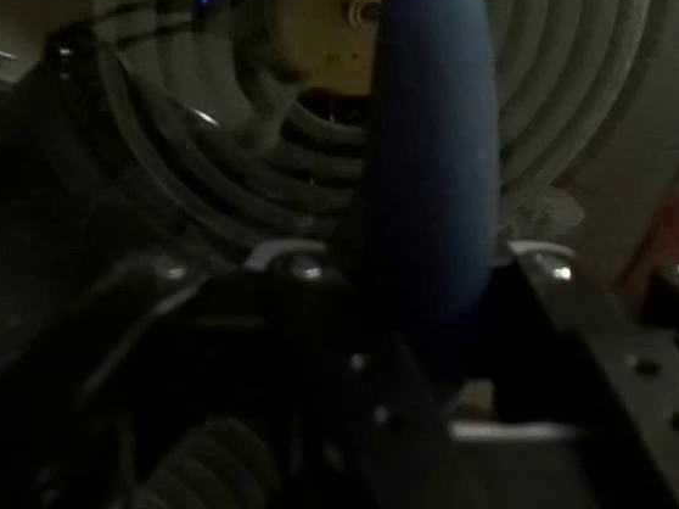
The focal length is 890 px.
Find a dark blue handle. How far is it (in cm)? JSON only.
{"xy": [438, 94], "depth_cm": 11.6}
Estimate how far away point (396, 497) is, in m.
0.08
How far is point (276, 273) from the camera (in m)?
0.12
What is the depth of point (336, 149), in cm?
30.3
